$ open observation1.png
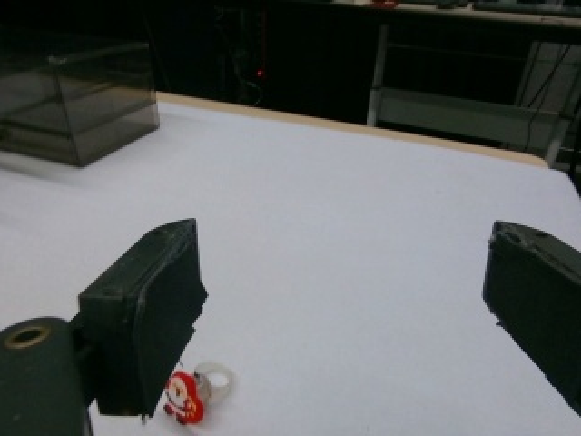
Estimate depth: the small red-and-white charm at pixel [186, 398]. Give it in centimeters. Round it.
~18 cm
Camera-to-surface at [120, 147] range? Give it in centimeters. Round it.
~45 cm
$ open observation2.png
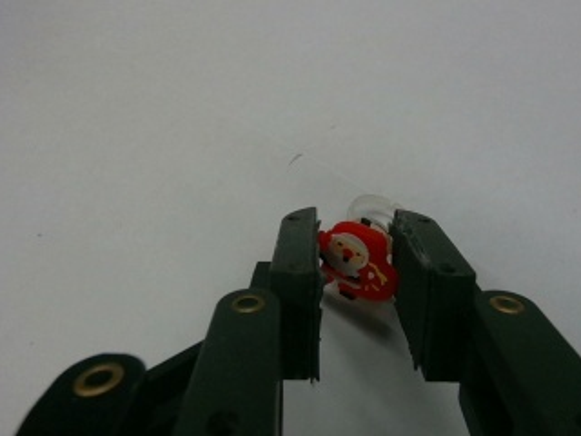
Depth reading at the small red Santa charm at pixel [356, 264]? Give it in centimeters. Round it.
~9 cm
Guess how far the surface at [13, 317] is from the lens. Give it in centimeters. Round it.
~12 cm
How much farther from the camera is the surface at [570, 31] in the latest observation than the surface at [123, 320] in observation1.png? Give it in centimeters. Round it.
9 cm
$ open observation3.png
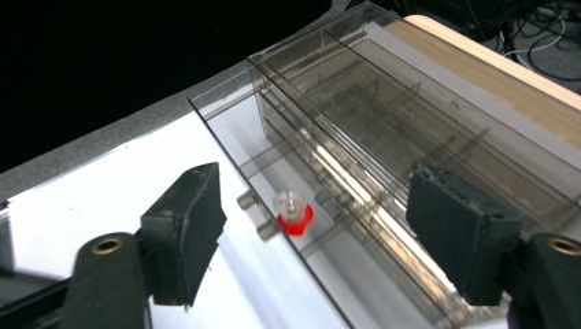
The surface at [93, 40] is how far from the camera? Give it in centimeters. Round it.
~93 cm
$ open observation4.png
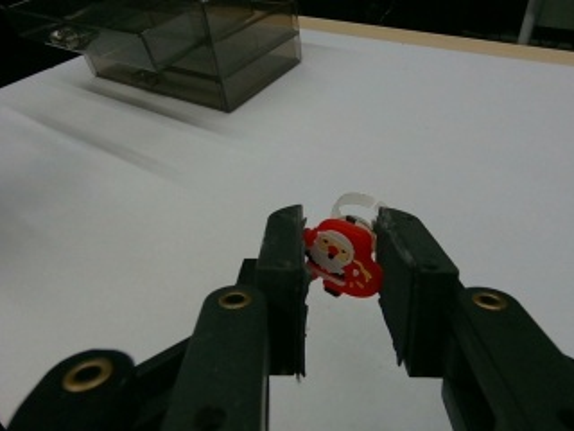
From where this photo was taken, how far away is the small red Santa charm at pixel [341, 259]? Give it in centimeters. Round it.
~9 cm
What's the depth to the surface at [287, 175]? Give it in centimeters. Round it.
~31 cm
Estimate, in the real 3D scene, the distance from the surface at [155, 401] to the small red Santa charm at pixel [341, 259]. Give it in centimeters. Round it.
~5 cm
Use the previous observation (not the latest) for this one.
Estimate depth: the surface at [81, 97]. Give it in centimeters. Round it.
~106 cm
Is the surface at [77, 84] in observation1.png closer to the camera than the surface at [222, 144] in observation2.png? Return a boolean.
false
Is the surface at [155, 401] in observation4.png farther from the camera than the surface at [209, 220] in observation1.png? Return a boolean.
false
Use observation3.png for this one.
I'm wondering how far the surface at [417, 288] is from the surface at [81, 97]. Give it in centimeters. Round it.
~123 cm
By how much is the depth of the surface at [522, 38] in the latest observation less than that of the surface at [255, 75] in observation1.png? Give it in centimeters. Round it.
70 cm
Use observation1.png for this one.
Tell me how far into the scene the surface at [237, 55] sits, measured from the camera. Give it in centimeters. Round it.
~206 cm
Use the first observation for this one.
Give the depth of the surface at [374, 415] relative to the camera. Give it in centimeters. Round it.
~19 cm
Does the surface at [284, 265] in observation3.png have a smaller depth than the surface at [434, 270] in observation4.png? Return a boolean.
false
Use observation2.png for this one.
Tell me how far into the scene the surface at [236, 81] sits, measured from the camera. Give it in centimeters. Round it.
~17 cm
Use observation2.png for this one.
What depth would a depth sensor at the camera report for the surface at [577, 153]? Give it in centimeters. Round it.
~13 cm
